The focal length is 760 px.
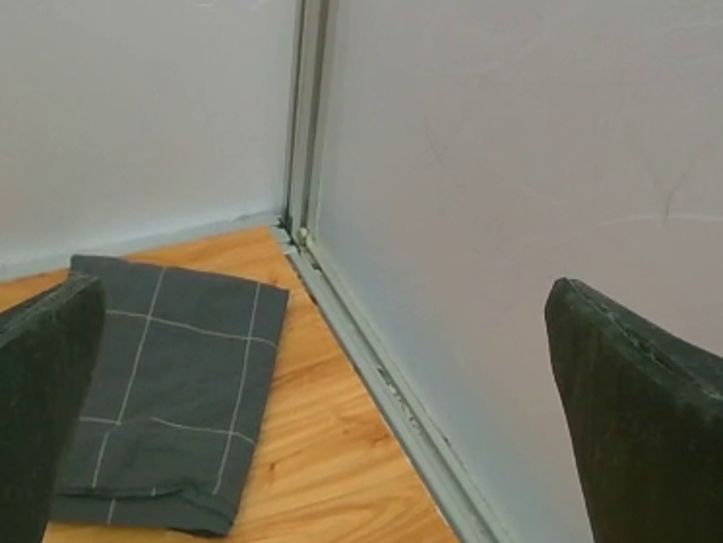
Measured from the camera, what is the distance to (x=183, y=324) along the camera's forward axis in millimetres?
641

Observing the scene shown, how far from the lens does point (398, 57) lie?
0.595 meters

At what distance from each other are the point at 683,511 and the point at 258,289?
0.609 metres

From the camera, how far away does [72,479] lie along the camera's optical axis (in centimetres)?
52.6

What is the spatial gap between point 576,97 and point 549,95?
0.076 ft

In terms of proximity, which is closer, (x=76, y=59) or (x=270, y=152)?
(x=76, y=59)

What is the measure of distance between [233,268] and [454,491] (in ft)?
0.967

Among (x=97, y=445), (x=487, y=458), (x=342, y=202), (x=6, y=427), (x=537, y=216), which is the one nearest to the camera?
(x=6, y=427)

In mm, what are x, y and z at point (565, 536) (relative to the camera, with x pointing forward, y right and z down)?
(542, 142, 183)

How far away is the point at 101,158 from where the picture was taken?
2.294ft

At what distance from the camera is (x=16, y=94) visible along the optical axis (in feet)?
2.043

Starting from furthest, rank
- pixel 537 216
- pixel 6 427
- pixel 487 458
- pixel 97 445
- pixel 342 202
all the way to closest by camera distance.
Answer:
pixel 342 202 > pixel 487 458 > pixel 97 445 > pixel 537 216 > pixel 6 427

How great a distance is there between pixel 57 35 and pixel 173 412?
0.321m

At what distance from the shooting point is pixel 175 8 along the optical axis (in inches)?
25.04

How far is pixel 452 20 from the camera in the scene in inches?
20.41

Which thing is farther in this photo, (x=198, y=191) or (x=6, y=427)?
(x=198, y=191)

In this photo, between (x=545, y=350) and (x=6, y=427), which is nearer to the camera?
(x=6, y=427)

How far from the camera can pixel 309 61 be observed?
27.76 inches

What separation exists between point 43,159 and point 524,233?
0.439 meters

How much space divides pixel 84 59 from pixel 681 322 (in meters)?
0.510

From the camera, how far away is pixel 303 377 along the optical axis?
65.5 centimetres

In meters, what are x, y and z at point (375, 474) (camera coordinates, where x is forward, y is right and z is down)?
(0.594, 0.010, 0.154)

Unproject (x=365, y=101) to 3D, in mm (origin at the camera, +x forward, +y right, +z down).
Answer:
(664, 4, -152)
